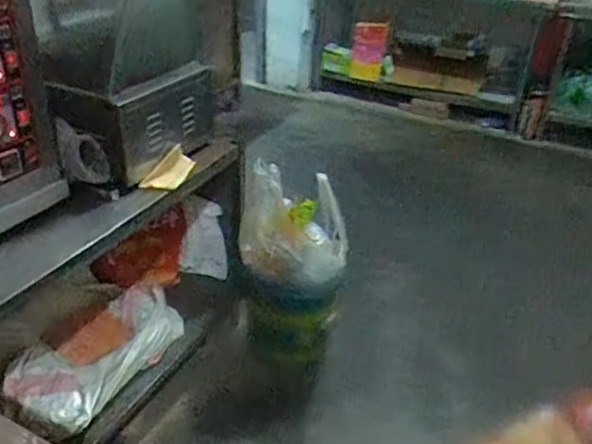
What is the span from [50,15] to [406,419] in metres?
1.578

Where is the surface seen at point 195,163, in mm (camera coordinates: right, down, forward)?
(-262, -151, 1487)

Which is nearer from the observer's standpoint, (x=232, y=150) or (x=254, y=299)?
(x=232, y=150)

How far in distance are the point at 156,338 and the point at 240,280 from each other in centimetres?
36.7

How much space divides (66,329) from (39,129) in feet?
2.075

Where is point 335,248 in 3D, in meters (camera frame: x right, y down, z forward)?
(0.118, 0.079, 1.705)

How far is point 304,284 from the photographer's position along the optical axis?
1.659 m

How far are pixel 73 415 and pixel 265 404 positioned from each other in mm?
653

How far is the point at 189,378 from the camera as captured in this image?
5.469ft

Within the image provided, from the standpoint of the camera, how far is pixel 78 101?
47.16 inches

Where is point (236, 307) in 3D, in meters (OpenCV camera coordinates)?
(-0.194, 0.280, 1.867)

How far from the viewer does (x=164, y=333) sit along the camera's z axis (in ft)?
5.295

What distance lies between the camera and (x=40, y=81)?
3.769ft

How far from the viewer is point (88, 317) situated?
159.0cm

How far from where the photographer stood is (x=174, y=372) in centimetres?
162.7

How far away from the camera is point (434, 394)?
70.14 inches

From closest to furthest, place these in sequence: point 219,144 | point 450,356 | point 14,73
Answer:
point 14,73
point 219,144
point 450,356

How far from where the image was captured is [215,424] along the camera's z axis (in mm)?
1668

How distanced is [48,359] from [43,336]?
0.062 m

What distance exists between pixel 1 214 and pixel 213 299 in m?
0.847

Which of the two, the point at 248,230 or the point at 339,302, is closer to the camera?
the point at 248,230

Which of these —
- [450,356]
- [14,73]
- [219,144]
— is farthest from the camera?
[450,356]

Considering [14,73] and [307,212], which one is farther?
[307,212]
